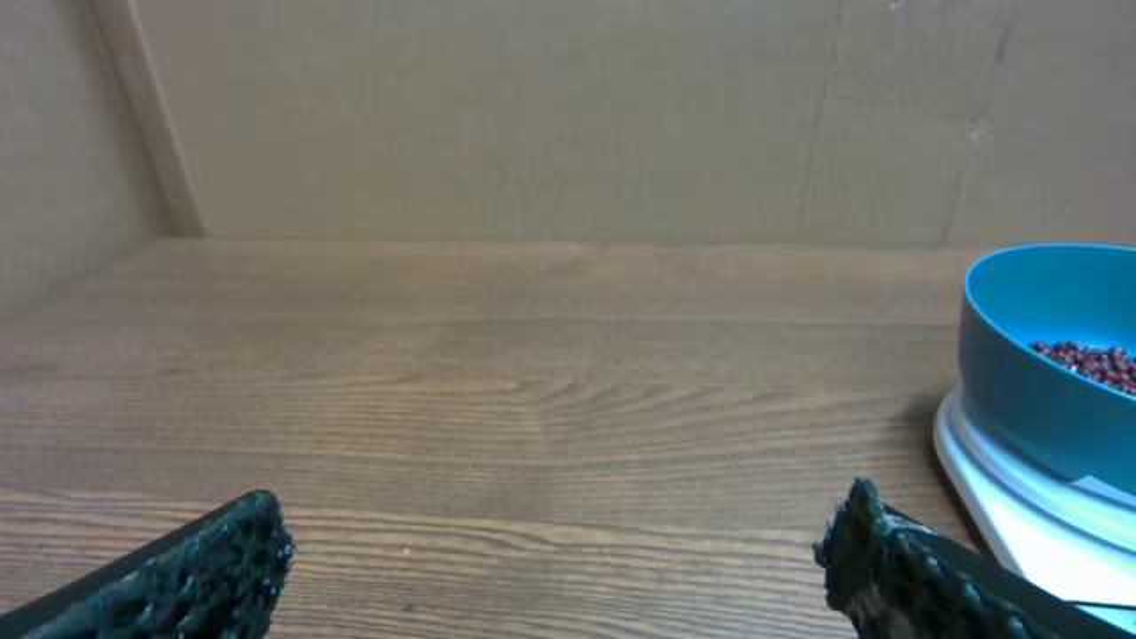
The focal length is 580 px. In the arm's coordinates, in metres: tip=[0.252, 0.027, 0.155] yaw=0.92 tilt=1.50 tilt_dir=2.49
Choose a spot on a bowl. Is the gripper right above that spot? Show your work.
Bowl: pixel (1048, 291)
Where the gripper would land: below the image
Error right in the image ≈ 0.279 m
Error up in the image ≈ 0.235 m
Image right, in the arm's axes = (cos(yaw), sin(yaw)) = (cos(0.92), sin(0.92)) = (0.606, 0.796)
Image up, in the arm's axes = (-sin(yaw), cos(yaw)) = (-0.796, 0.606)
Move = error right × image right + error up × image up = 0.279 × (0.606, 0.796) + 0.235 × (-0.796, 0.606) = (-0.018, 0.364) m
Goal = tip + move = (0.252, 0.027) + (-0.018, 0.364) = (0.234, 0.391) m
Distance to move = √((-0.018)² + 0.364²) = 0.364 m
Lined up (within 0.02 m)? 0.364 ≥ 0.02, so no
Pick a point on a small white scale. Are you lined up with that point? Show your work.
Small white scale: pixel (1055, 524)
Where the gripper would land: below the image
Error right in the image ≈ 0.217 m
Error up in the image ≈ 0.113 m
Image right, in the arm's axes = (cos(yaw), sin(yaw)) = (cos(0.92), sin(0.92)) = (0.606, 0.796)
Image up, in the arm's axes = (-sin(yaw), cos(yaw)) = (-0.796, 0.606)
Move = error right × image right + error up × image up = 0.217 × (0.606, 0.796) + 0.113 × (-0.796, 0.606) = (0.042, 0.241) m
Goal = tip + move = (0.252, 0.027) + (0.042, 0.241) = (0.294, 0.268) m
Distance to move = √(0.042² + 0.241²) = 0.245 m
Lined up (within 0.02 m)? 0.245 ≥ 0.02, so no
